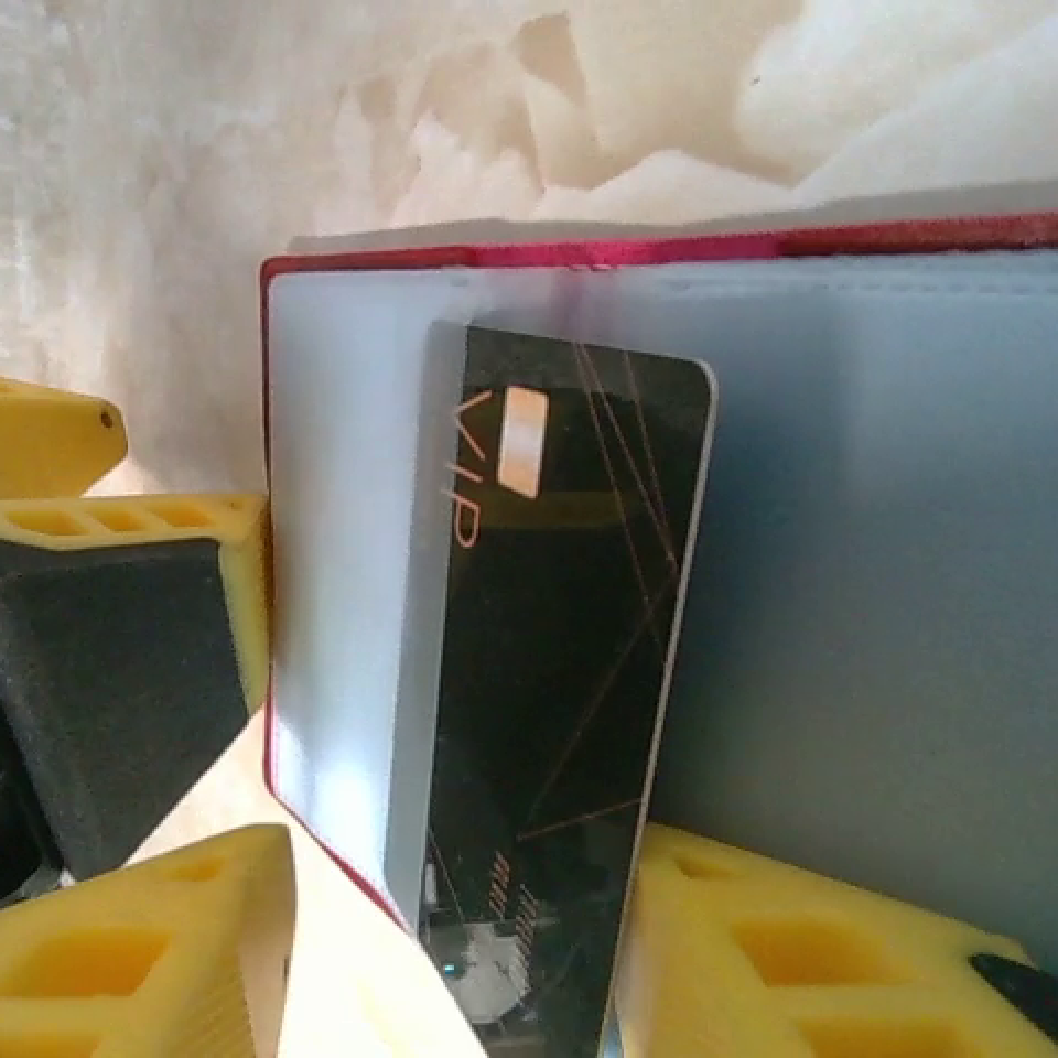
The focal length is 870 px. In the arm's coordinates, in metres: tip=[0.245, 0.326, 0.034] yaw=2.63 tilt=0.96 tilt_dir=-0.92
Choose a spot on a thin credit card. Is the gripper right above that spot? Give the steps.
Thin credit card: pixel (580, 439)
Going straight down, the gripper lands at: (486, 853)
Offset right in the picture ≈ 0.013 m
Offset up in the picture ≈ 0.046 m
Picture right, in the arm's axes = (cos(yaw), sin(yaw)) = (cos(2.63), sin(2.63)) = (-0.872, 0.490)
Picture up, in the arm's axes = (-sin(yaw), cos(yaw)) = (-0.490, -0.872)
Move = offset right × picture right + offset up × picture up = 0.013 × (-0.872, 0.490) + 0.046 × (-0.490, -0.872) = (-0.034, -0.034) m
New position = tip + move = (0.245, 0.326) + (-0.034, -0.034) = (0.211, 0.292) m
Length of the move = √((-0.034)² + (-0.034)²) = 0.048 m
Lined up (within 0.02 m)? 0.048 ≥ 0.02, so no
